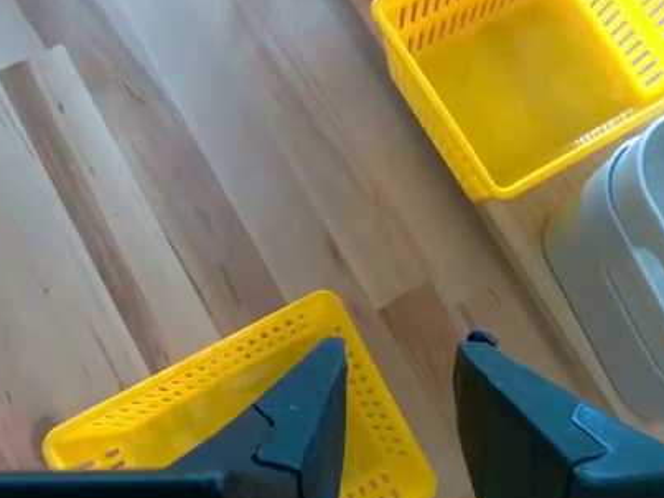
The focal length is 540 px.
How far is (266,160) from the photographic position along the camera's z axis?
34.3cm

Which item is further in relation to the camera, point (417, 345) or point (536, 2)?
point (536, 2)

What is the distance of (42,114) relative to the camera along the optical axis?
13.46 inches

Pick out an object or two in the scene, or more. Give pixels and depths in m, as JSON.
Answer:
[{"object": "yellow basket", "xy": [211, 414], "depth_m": 0.304}]

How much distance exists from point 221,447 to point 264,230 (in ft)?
0.899

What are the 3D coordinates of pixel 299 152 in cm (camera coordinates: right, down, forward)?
(-2.1, -6.1, 34.6)

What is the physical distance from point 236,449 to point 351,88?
325 mm

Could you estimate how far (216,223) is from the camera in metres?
0.332

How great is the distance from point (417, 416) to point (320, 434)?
26.1cm

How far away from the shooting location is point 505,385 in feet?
0.264

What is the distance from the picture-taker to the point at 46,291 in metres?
0.317

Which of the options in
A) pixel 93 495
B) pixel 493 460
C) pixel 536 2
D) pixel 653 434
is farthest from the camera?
pixel 536 2

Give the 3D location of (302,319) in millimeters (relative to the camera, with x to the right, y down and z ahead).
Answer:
(-15, 37, 282)

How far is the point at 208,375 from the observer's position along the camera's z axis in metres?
0.283

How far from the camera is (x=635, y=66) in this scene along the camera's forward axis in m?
0.343

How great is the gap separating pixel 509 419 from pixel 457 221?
0.902 feet

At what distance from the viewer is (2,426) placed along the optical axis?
29.8 cm

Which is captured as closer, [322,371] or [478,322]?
[322,371]
